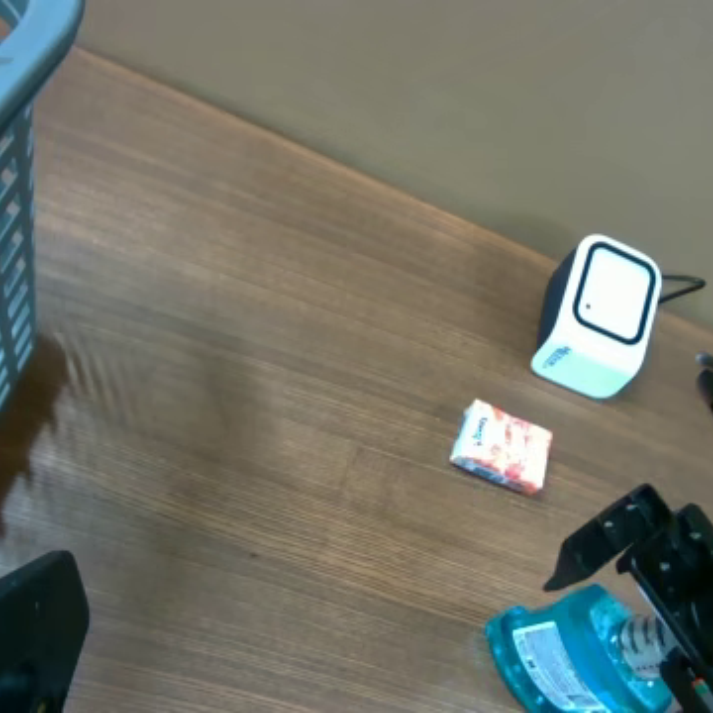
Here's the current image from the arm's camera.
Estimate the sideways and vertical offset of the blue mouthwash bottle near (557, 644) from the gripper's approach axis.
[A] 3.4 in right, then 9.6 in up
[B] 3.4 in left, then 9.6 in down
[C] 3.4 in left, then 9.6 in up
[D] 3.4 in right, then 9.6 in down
D
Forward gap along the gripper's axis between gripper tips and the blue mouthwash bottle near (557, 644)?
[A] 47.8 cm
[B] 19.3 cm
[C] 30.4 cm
B
